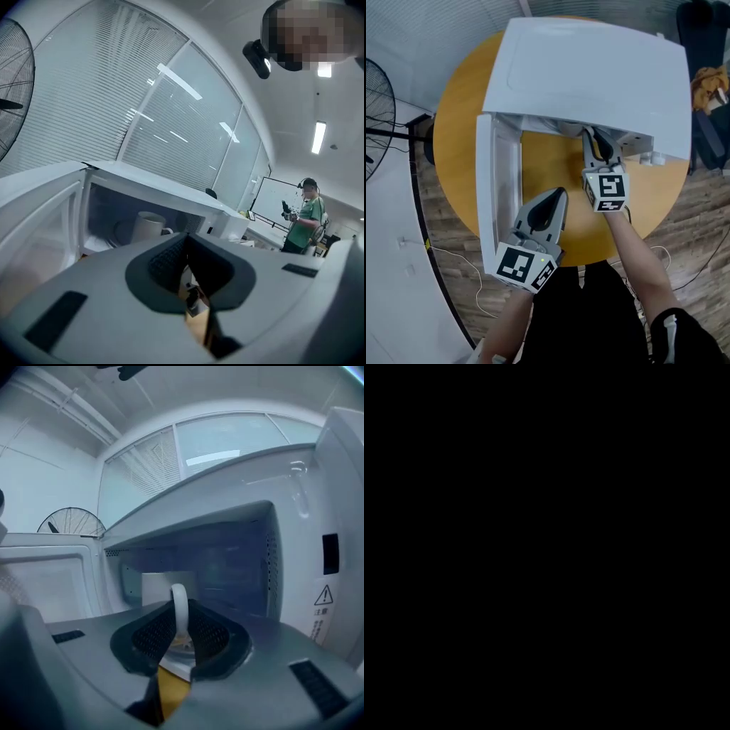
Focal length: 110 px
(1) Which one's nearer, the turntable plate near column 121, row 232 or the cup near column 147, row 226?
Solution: cup
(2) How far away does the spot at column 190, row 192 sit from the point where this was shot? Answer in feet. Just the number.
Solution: 1.2
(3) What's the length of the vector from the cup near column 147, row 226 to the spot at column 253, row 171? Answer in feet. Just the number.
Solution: 8.0
